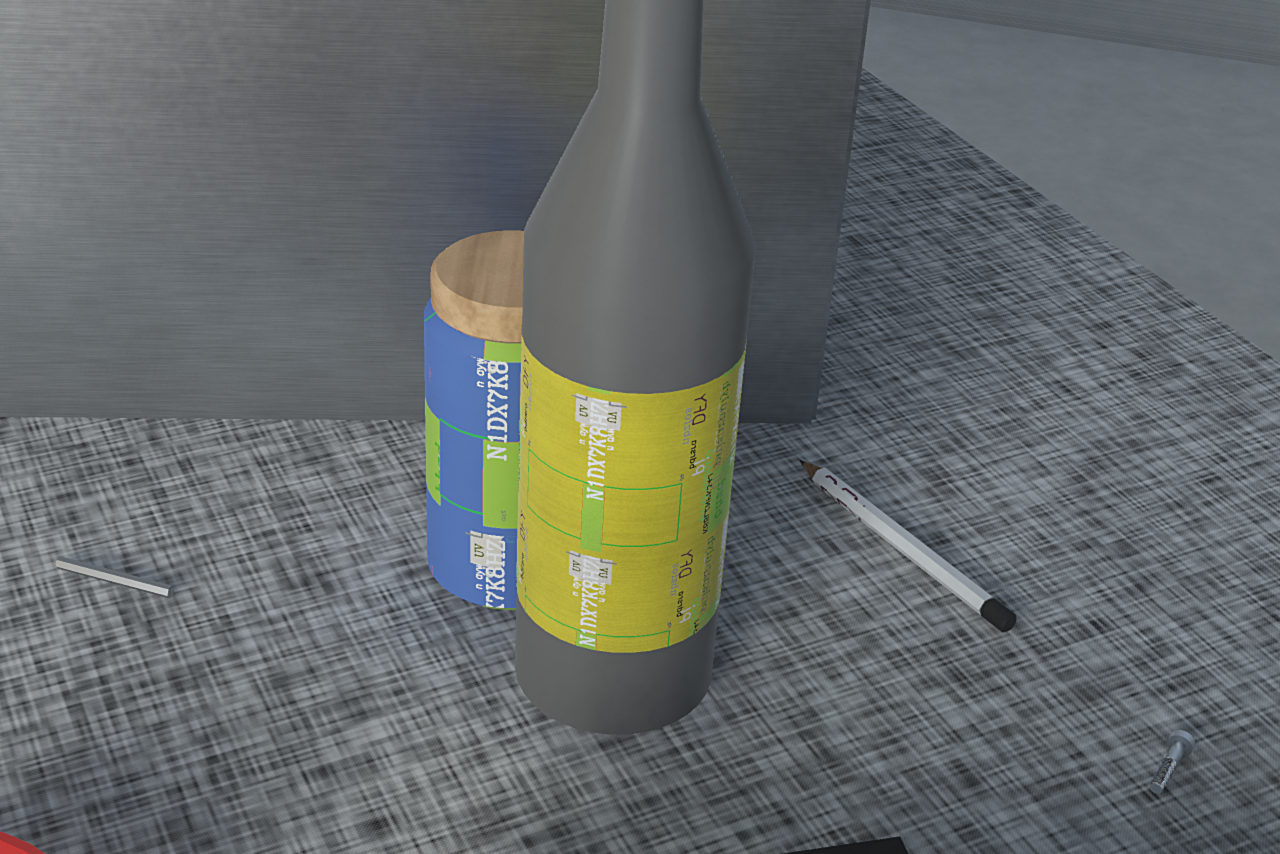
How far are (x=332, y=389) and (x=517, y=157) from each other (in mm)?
142

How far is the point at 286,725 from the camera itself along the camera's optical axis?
662 millimetres

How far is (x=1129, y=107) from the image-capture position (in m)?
3.190

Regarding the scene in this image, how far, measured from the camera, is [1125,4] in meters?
3.394

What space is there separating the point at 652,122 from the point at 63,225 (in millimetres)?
322

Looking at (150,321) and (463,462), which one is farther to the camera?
(150,321)

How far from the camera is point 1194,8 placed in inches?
132.51

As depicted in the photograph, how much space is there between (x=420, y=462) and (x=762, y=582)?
16.5 centimetres

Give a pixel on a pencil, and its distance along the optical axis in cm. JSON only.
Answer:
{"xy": [913, 548], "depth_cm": 75.8}

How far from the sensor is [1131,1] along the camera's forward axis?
3.388m

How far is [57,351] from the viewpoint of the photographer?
0.796 m

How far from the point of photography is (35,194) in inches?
29.62

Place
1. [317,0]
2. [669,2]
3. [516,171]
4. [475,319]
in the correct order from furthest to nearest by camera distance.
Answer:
[516,171] → [317,0] → [475,319] → [669,2]

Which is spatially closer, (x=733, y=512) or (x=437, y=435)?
(x=437, y=435)

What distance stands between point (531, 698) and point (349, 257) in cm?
21.8

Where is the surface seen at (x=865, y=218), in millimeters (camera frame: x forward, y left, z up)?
(1017, -126, 117)

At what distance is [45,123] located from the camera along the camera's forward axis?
2.411 ft

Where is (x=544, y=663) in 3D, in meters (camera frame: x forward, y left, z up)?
(0.662, 0.035, -0.086)
